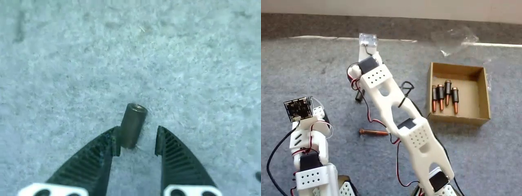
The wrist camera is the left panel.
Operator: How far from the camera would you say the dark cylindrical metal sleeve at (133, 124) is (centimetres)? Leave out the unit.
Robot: 14.8
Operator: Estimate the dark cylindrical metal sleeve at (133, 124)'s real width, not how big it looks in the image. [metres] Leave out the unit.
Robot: 0.017
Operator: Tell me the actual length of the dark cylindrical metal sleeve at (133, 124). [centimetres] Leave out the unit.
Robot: 3.7
